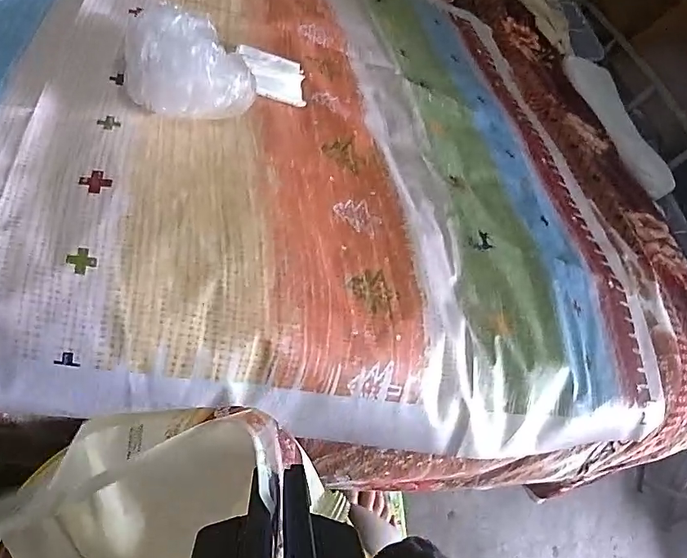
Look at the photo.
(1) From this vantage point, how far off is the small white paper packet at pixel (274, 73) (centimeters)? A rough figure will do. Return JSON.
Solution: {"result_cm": 42}
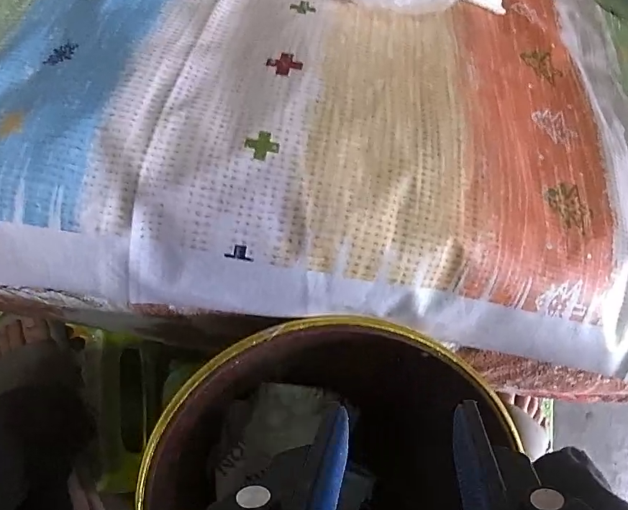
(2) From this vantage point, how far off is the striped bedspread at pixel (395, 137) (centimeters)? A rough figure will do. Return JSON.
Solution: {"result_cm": 23}
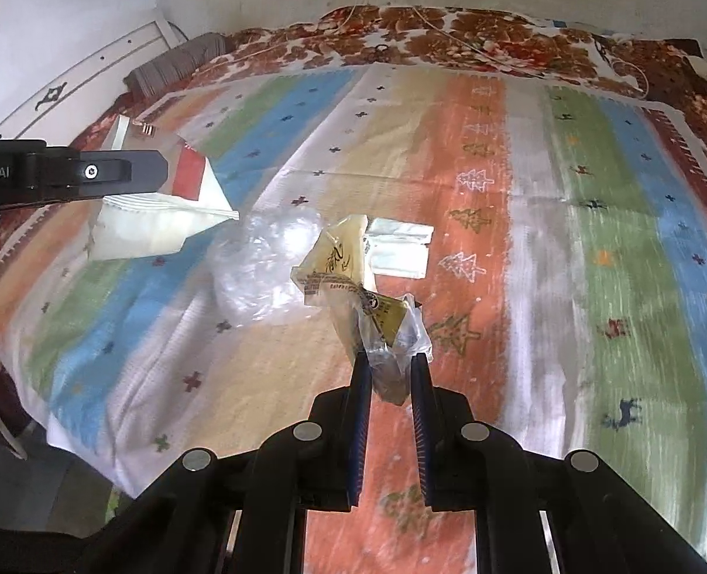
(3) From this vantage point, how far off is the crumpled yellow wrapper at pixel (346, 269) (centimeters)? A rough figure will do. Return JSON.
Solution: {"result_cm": 13}
